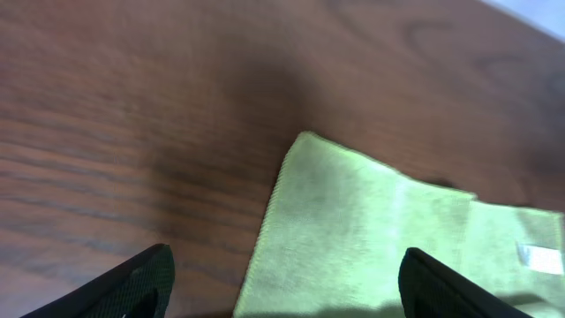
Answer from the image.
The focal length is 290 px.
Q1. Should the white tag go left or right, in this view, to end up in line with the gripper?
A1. Left

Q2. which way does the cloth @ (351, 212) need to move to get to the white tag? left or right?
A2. Right

